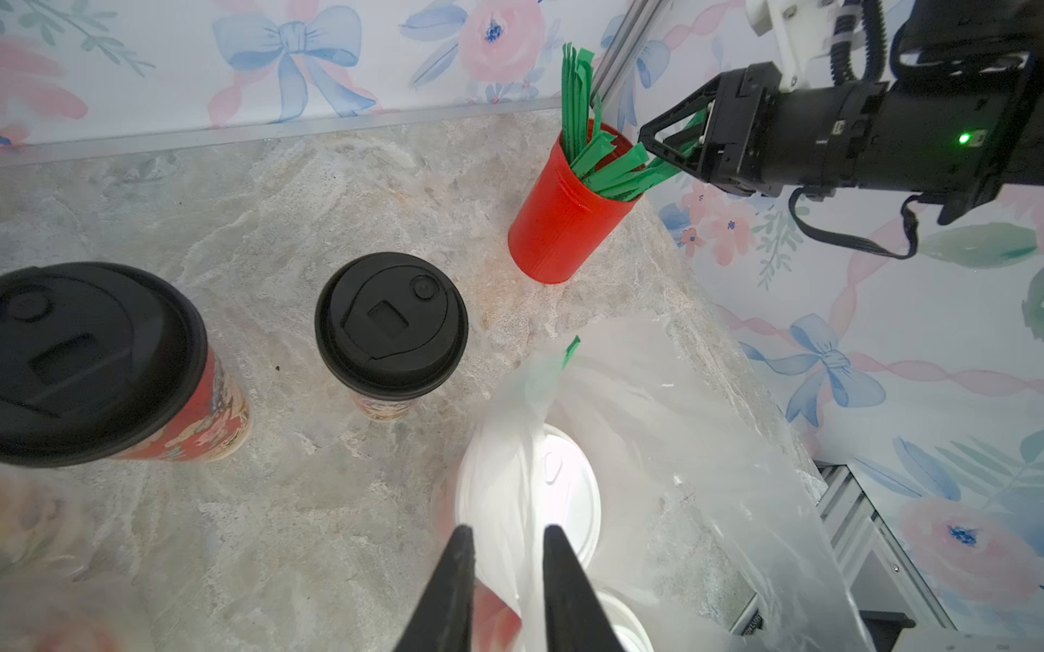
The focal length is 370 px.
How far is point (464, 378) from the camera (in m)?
0.398
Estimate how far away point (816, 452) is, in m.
0.595
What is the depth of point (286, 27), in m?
0.375
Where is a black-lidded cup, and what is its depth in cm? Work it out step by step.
Position in the image: (389, 308)
Edges: (340, 269), (439, 385)
Size in pixels = sqrt((439 - 340)^2 + (385 - 269)^2) = 153 px
Physical size ≈ 8.4 cm
Depth = focal length * physical size / size in pixels = 370 * 8.4 / 153 = 20.3 cm
